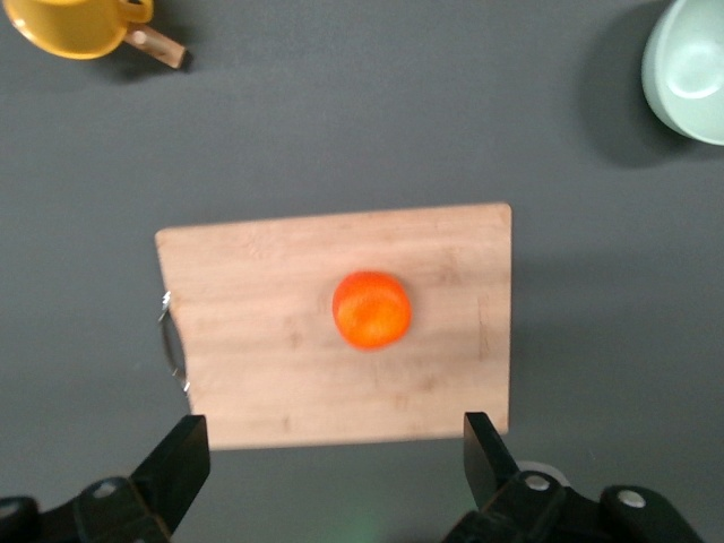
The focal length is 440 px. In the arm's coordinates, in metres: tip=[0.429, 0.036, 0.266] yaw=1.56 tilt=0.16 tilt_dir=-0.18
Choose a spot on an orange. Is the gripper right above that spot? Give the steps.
Orange: pixel (370, 304)
Spot straight below the gripper: (360, 285)
Offset right in the image ≈ 0.009 m
Offset up in the image ≈ -0.013 m
Image right, in the arm's axes = (cos(yaw), sin(yaw)) = (cos(1.56), sin(1.56)) = (0.011, 1.000)
Image up, in the arm's axes = (-sin(yaw), cos(yaw)) = (-1.000, 0.011)
Move = offset right * image right + offset up * image up = 0.009 * (0.011, 1.000) + (-0.013) * (-1.000, 0.011) = (0.013, 0.009) m
New position = tip + move = (0.429, 0.036) + (0.013, 0.009) = (0.442, 0.045) m
Length of the move = sqrt(0.013^2 + 0.009^2) = 0.016 m
Lined up (within 0.02 m)? 0.016 < 0.02, so yes
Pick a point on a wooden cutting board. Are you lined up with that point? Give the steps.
Wooden cutting board: pixel (277, 381)
Spot straight below the gripper: (360, 285)
Offset right in the image ≈ -0.089 m
Offset up in the image ≈ -0.113 m
Image right, in the arm's axes = (cos(yaw), sin(yaw)) = (cos(1.56), sin(1.56)) = (0.011, 1.000)
Image up, in the arm's axes = (-sin(yaw), cos(yaw)) = (-1.000, 0.011)
Move = offset right * image right + offset up * image up = -0.089 * (0.011, 1.000) + (-0.113) * (-1.000, 0.011) = (0.112, -0.090) m
New position = tip + move = (0.429, 0.036) + (0.112, -0.090) = (0.541, -0.054) m
Length of the move = sqrt(0.112^2 + (-0.090)^2) = 0.144 m
Lined up (within 0.02 m)? 0.144 >= 0.02, so no
